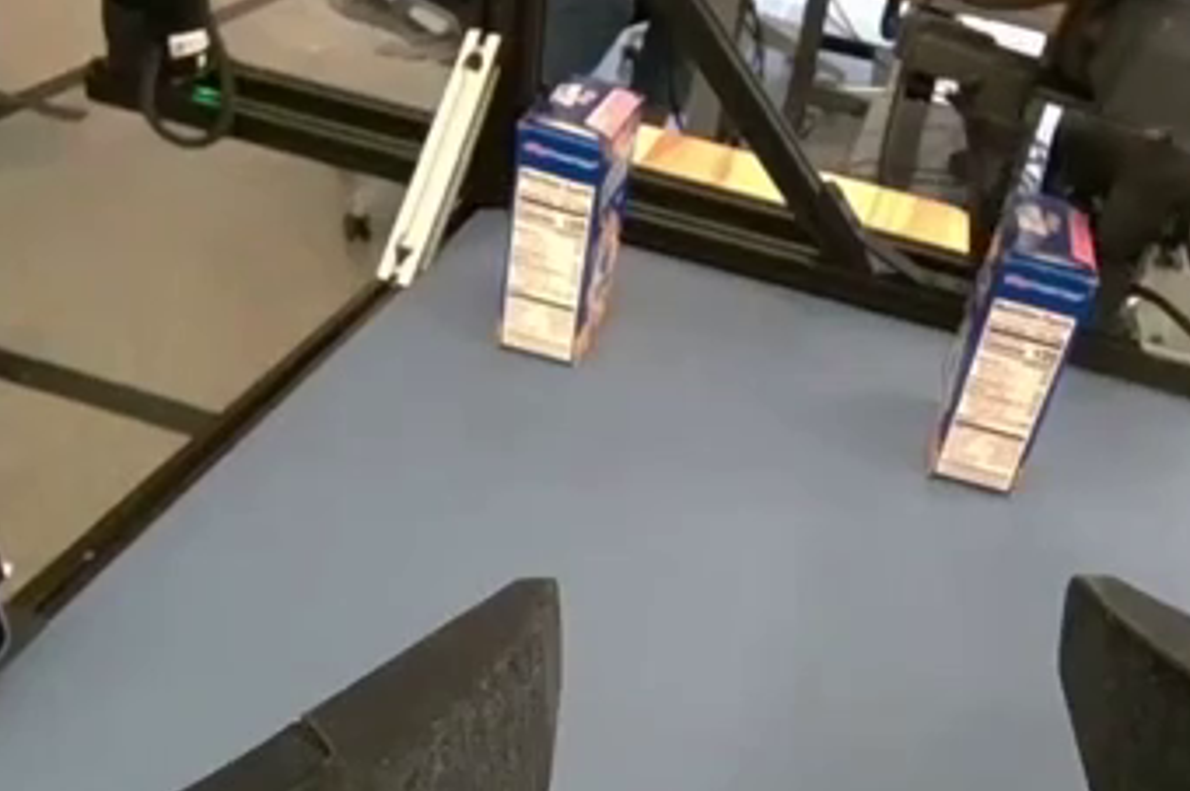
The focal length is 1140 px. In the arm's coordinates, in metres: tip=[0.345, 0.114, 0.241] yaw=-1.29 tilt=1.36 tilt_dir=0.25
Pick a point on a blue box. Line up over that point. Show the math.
Blue box: pixel (1030, 295)
Where the gripper would land: below the image
Gap right in the image ≈ 0.132 m
Gap up in the image ≈ 0.354 m
Image right, in the arm's axes = (cos(yaw), sin(yaw)) = (cos(-1.29), sin(-1.29)) = (0.277, -0.961)
Image up, in the arm's axes = (-sin(yaw), cos(yaw)) = (0.961, 0.277)
Move = gap right × image right + gap up × image up = 0.132 × (0.277, -0.961) + 0.354 × (0.961, 0.277) = (0.377, -0.029) m
New position = tip + move = (0.345, 0.114) + (0.377, -0.029) = (0.722, 0.085) m
Length of the move = √(0.377² + (-0.029)²) = 0.378 m
Lined up already (within 0.02 m)? 0.378 ≥ 0.02, so no
